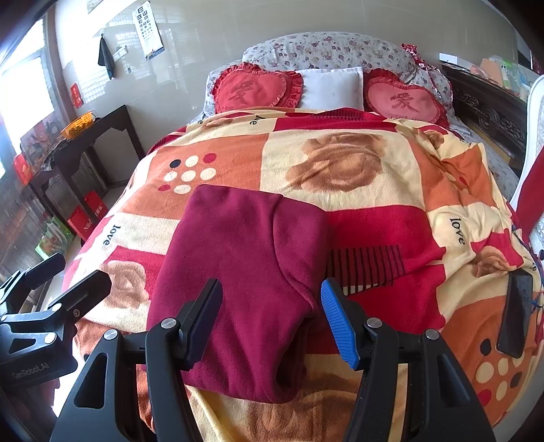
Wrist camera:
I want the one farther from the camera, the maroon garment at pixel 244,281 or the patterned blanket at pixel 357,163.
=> the patterned blanket
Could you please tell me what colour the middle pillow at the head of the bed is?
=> The middle pillow is white.
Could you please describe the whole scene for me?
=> A maroon piece of fabric lies on a bed covered with a colourful patterned blanket. Pillows are at the far end of the bed, and a dark phone-like object rests near the right edge. Black gripper parts are visible in the foreground, and there is dark furniture on both sides of the room.
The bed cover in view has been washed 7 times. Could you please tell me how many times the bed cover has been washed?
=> 7 times
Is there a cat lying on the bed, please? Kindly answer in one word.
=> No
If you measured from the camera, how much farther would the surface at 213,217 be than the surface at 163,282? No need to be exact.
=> roughly 2 inches
